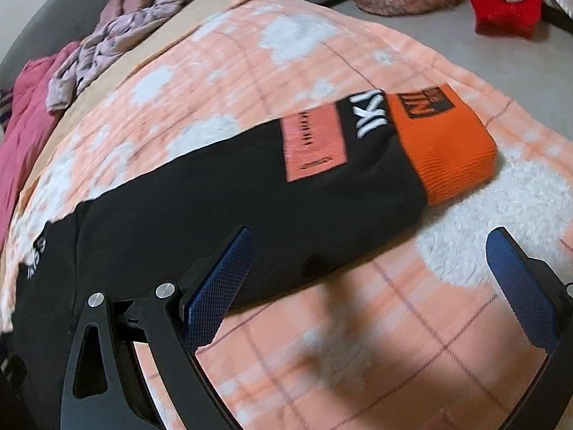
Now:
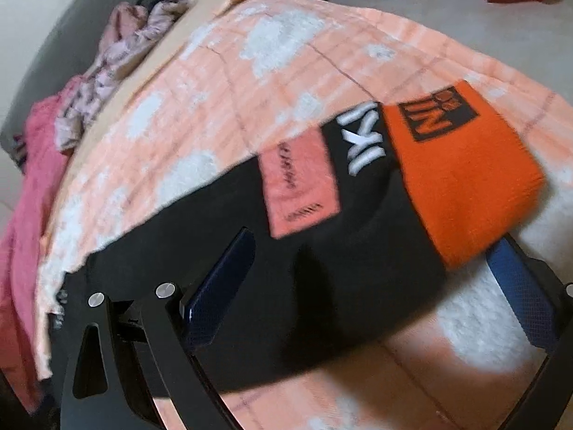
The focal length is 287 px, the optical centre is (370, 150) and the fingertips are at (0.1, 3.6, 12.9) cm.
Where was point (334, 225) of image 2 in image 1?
[341, 173]
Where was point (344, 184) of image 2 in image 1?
[352, 144]
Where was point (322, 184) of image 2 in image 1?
[333, 142]
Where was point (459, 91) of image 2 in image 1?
[443, 90]
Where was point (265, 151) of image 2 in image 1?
[287, 116]
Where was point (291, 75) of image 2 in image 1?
[308, 65]
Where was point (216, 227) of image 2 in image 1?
[236, 172]
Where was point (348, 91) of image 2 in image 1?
[357, 82]
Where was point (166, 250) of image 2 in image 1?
[177, 194]
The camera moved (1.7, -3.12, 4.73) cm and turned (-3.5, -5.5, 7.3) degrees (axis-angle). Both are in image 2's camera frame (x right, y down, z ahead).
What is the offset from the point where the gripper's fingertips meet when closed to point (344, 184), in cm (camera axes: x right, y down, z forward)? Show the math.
Same point in image 1: (352, 144)
Lens distortion: small
Corrected for the turn = (352, 144) rotated by (3.5, 5.5, -7.3) degrees = (378, 127)
Shift in y = 127 - 184 = -57 px
Pixels from centre = 127 - 150 = -23 px
Depth = (focal length * move down - pixels from centre * move ahead) / shift = (287 * (-3.12) - (-23) * 4.73) / (-57) = (-895.44 - (-108.79)) / (-57) = -786.65 / (-57) = 13.8 cm
Right of the camera = (x - centre x) * depth / focal length = (344 - 370) * 13.8 / 287 = -1.3 cm
Down from the camera = (y - centre y) * depth / focal length = (184 - 150) * 13.8 / 287 = 1.6 cm
From the fingertips = (right, down, depth) - fingertips = (-1.3, 1.6, 13.8) - (0.1, 3.6, 12.9) = (-1.4, -2.0, 0.9) cm
Between the fingers? maybe
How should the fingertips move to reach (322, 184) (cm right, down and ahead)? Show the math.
Same point in image 1: (333, 142)
Lens distortion: small
Corrected for the turn = (333, 142) rotated by (3.5, 5.5, -7.3) degrees = (359, 128)
Shift in y = 128 - 184 = -56 px
Pixels from centre = 128 - 150 = -22 px
Depth = (focal length * move down - pixels from centre * move ahead) / shift = (287 * (-3.12) - (-22) * 4.73) / (-56) = (-895.44 - (-104.06)) / (-56) = -791.38 / (-56) = 14.1 cm
Right of the camera = (x - centre x) * depth / focal length = (322 - 370) * 14.1 / 287 = -2.4 cm
Down from the camera = (y - centre y) * depth / focal length = (184 - 150) * 14.1 / 287 = 1.7 cm
From the fingertips = (right, down, depth) - fingertips = (-2.4, 1.7, 14.1) - (0.1, 3.6, 12.9) = (-2.5, -1.9, 1.2) cm
Between the fingers? no
